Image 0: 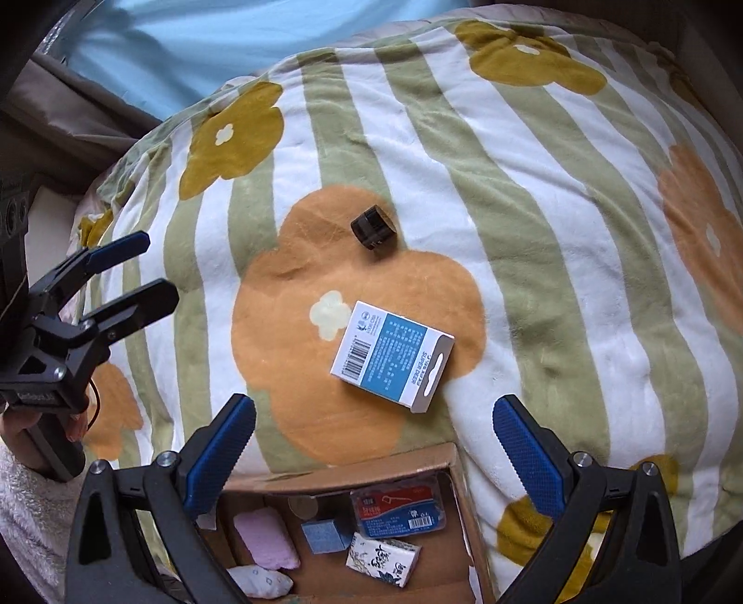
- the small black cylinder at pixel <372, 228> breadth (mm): 35
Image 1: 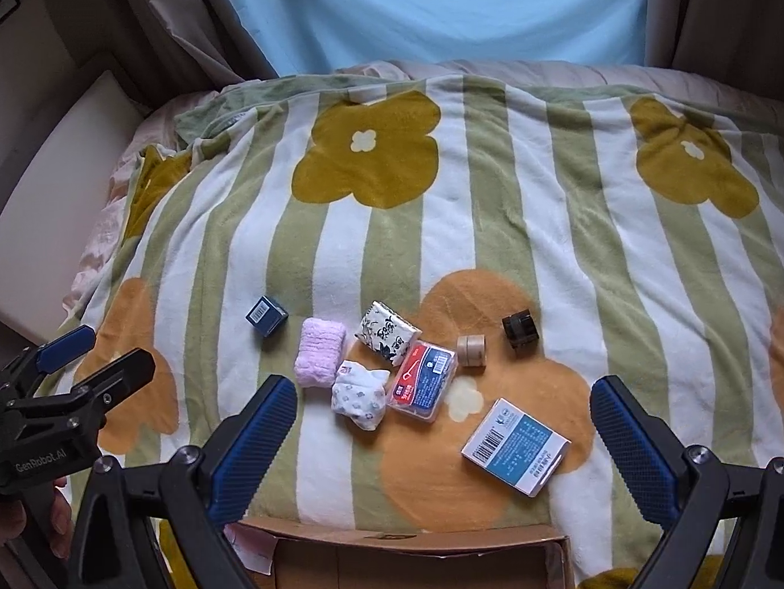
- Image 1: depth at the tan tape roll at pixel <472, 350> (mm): 349
